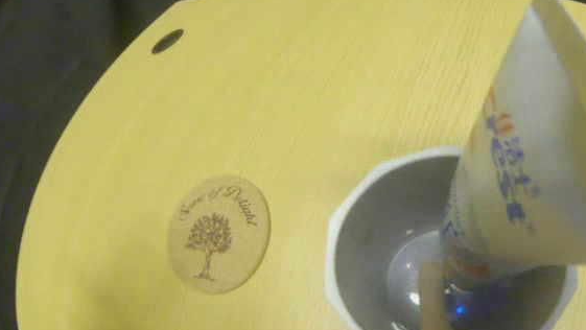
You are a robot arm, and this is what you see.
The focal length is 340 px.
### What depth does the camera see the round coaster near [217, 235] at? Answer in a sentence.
The round coaster near [217, 235] sits 23.2 cm from the camera.

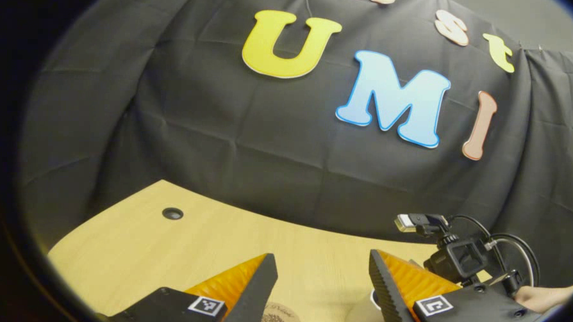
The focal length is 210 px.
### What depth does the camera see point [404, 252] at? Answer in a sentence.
Point [404, 252] sits 59.2 cm from the camera.

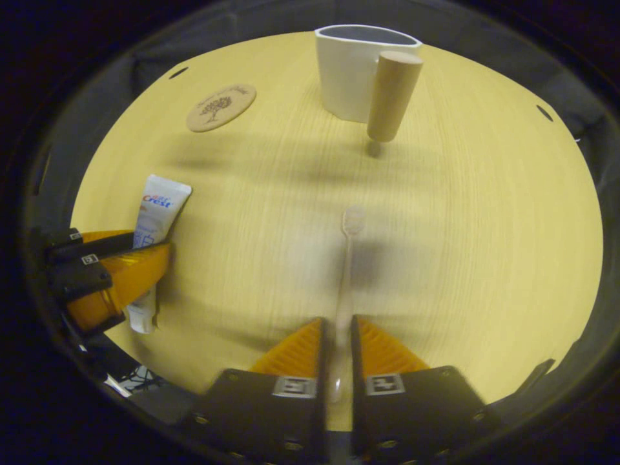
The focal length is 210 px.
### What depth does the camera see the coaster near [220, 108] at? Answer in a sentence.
The coaster near [220, 108] sits 18.1 cm from the camera.

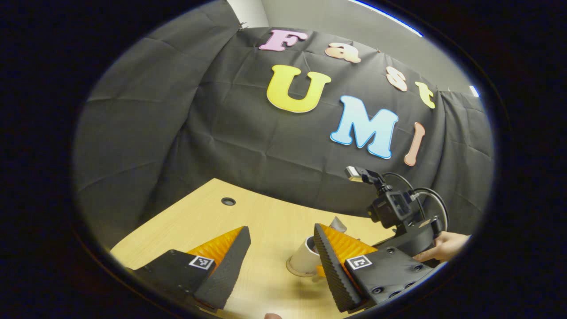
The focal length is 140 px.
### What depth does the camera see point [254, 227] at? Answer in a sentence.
Point [254, 227] sits 46.0 cm from the camera.

